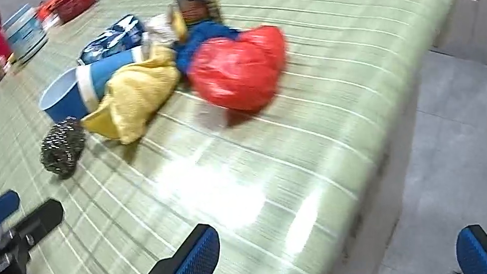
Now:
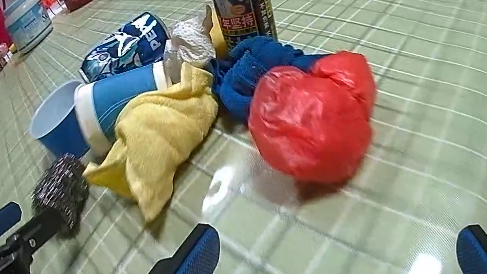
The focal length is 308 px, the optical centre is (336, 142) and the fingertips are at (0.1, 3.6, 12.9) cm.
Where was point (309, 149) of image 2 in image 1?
[227, 84]
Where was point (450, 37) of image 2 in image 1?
[366, 11]
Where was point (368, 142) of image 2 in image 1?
[275, 83]
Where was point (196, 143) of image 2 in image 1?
[162, 99]
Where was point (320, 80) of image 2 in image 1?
[240, 43]
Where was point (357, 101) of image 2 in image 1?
[265, 54]
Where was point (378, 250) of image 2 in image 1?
[274, 152]
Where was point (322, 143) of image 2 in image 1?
[236, 80]
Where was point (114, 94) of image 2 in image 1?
[105, 69]
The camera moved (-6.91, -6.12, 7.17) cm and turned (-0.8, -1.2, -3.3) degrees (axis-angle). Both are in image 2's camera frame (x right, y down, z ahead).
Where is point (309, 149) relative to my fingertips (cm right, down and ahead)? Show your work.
Same point in image 1: (227, 84)
Lens distortion: small
With the camera's turn undone = (227, 84) rotated by (0.8, 1.2, 3.3) degrees = (238, 74)
Shift in y = 74 − 149 = -75 px
Pixels from centre = 74 − 142 = -68 px
Depth = (focal length × move down − pixels from centre × move ahead) / shift = (308 × (-6.12) − (-68) × 7.17) / (-75) = (-1884.96 − (-487.56)) / (-75) = -1397.4 / (-75) = 18.6 cm
Right of the camera = (x − centre x) × depth / focal length = (309 − 336) × 18.6 / 308 = -1.6 cm
Down from the camera = (y − centre y) × depth / focal length = (149 − 142) × 18.6 / 308 = 0.4 cm
From the fingertips = (right, down, depth) − fingertips = (-1.6, 0.4, 18.6) − (0.1, 3.6, 12.9) = (-1.7, -3.2, 5.7) cm
Between the fingers? no
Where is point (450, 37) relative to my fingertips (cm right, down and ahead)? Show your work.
Same point in image 1: (366, 11)
Lens distortion: too large to triangulate
Depth by eye ≈ 30.9 cm
Right of the camera ≈ 12.6 cm
Down from the camera ≈ -11.5 cm
From the fingertips = (right, down, depth) − fingertips = (12.6, -11.5, 30.9) − (0.1, 3.6, 12.9) = (12.5, -15.1, 18.0) cm
Between the fingers? no
